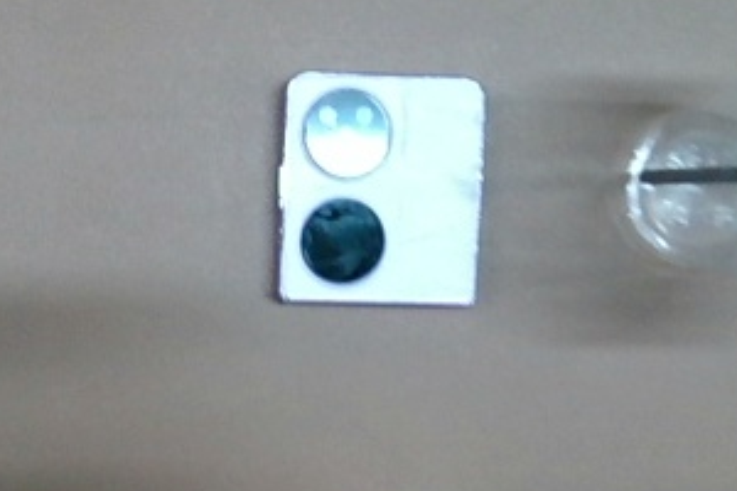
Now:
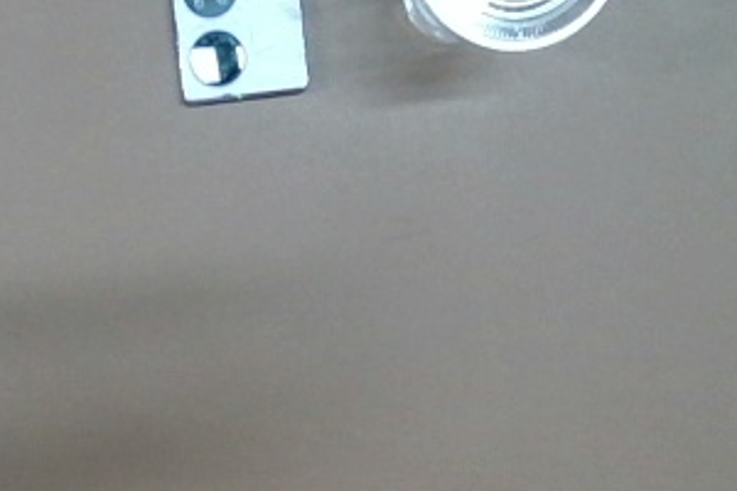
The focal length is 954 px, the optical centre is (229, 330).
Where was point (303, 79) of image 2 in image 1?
[467, 292]
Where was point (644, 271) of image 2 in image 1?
out of view
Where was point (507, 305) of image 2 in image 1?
out of view
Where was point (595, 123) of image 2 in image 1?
out of view
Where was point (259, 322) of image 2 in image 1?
out of view
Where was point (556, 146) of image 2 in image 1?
out of view
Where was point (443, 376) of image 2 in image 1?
out of view
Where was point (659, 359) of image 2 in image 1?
out of view
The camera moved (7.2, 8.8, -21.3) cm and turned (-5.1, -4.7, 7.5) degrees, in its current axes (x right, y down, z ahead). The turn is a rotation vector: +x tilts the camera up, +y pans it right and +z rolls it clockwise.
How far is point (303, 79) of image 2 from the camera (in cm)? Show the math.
In image 1: (467, 292)
Lens distortion: small
With the camera's turn undone = (467, 292) rotated by (5.1, 4.7, -7.5) degrees = (542, 168)
Shift in x = 542 − 303 = 239 px
Pixels from centre = 542 − 229 = 313 px
Depth = (focal length × move right − pixels from centre × move ahead) / shift = (954 × 7.2 − 313 × (-21.3)) / 239 = (6868.8 − (-6666.9)) / 239 = 13535.7 / 239 = 56.6 cm
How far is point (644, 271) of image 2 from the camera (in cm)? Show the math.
In image 1: out of view, so can't triangulate
Estimated depth ≈ 59.0 cm
